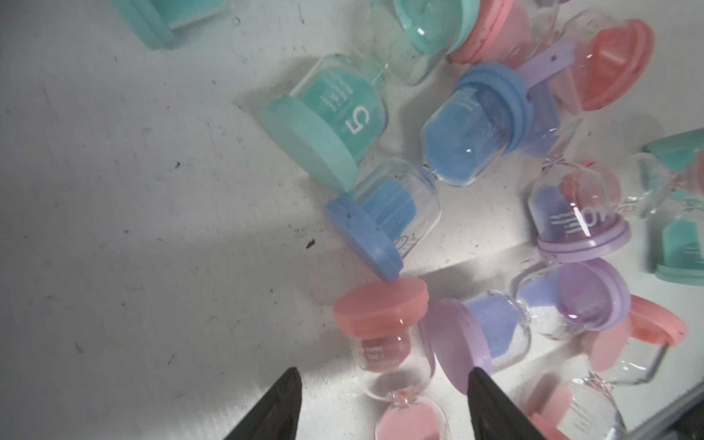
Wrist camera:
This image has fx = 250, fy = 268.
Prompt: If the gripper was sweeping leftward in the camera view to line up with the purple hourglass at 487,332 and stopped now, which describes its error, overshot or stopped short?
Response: overshot

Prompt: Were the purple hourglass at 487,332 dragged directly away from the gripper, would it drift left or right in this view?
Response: right

